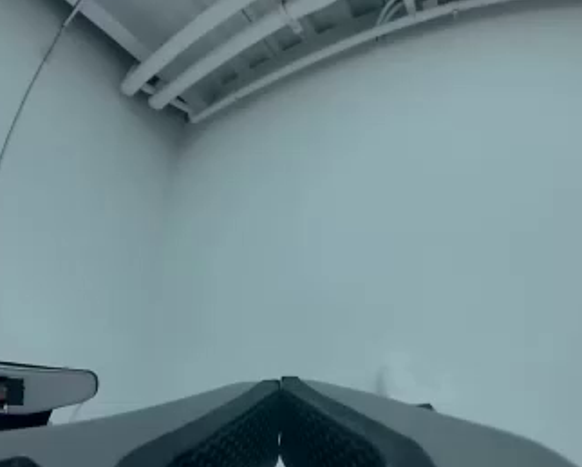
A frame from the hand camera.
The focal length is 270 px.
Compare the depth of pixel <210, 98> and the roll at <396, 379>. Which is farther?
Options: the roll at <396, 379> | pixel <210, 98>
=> pixel <210, 98>
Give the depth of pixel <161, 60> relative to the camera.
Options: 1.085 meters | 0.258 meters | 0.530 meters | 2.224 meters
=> 1.085 meters
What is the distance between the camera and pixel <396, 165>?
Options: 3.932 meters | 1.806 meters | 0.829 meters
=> 0.829 meters
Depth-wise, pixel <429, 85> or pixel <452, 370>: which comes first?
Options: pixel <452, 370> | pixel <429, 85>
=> pixel <452, 370>
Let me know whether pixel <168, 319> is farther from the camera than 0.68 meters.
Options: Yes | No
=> Yes
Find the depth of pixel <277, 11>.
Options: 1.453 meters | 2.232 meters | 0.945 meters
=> 0.945 meters
